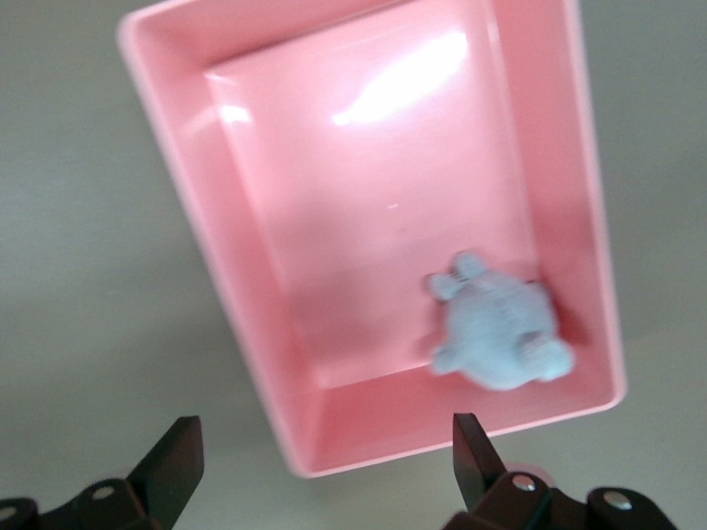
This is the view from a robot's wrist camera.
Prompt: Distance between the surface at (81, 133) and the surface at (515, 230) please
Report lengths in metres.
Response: 0.363

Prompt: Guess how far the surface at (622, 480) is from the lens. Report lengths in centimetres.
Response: 43.5

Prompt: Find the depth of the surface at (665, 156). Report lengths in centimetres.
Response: 34.0

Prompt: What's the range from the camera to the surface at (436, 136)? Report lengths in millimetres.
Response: 338

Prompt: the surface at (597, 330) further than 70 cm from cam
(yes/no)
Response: No.

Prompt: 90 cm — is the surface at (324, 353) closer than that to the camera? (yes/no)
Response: Yes.

